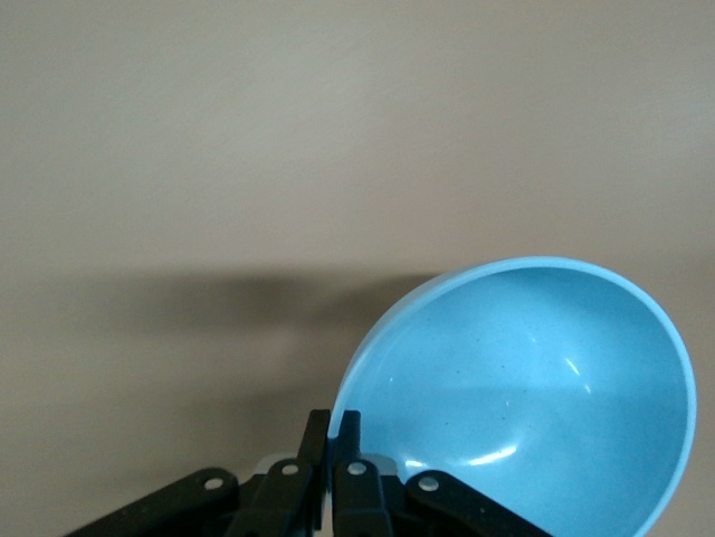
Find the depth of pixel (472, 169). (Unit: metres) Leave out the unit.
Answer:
0.227
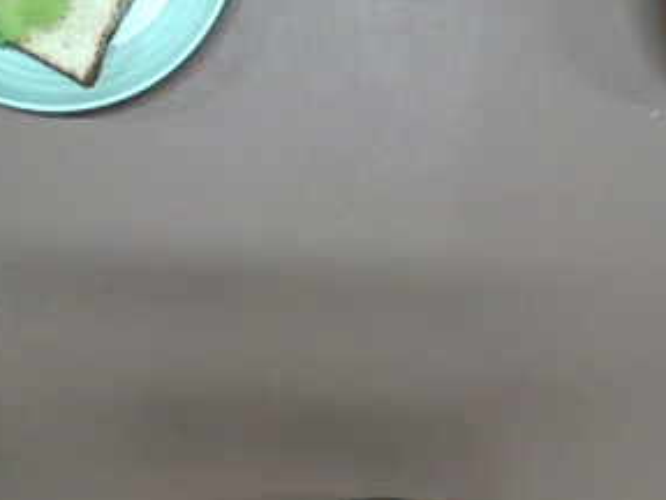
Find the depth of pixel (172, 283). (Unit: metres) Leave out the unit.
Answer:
0.522
